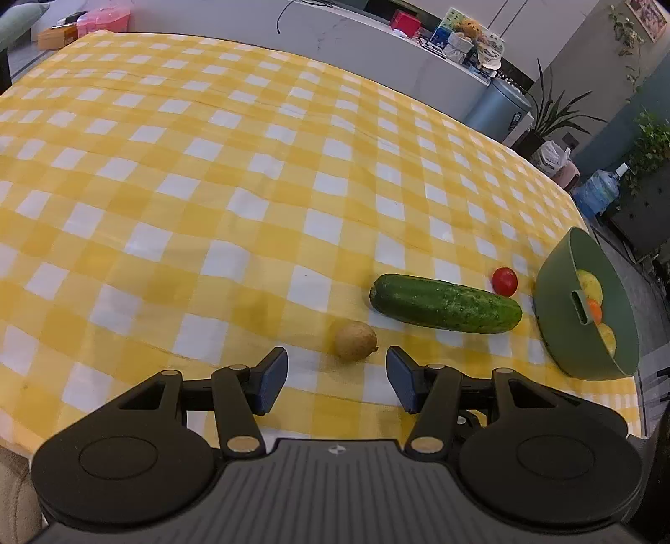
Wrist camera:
(1) gripper aperture needed for the small brown fruit seen at column 354, row 340?
A) 2.9 centimetres B) 0.8 centimetres C) 0.4 centimetres D) 1.5 centimetres
Solution: A
(2) Guess how far the small brown fruit seen at column 354, row 340 is from the lens.
A) 19.9 centimetres B) 79.0 centimetres C) 31.5 centimetres D) 49.9 centimetres
Solution: A
